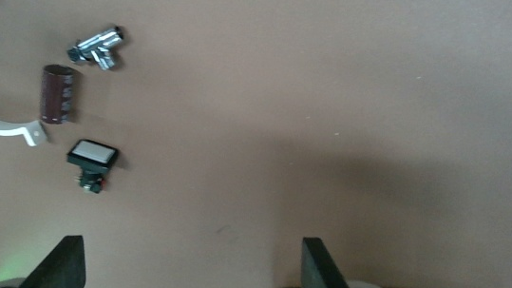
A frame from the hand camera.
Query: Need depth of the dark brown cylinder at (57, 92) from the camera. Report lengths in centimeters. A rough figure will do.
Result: roughly 40 cm
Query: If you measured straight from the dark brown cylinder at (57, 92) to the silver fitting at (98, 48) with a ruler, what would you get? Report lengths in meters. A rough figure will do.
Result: roughly 0.07 m
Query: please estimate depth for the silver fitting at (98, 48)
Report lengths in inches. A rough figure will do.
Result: roughly 15 in
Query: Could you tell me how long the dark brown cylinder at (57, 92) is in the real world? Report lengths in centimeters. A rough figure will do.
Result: roughly 7 cm
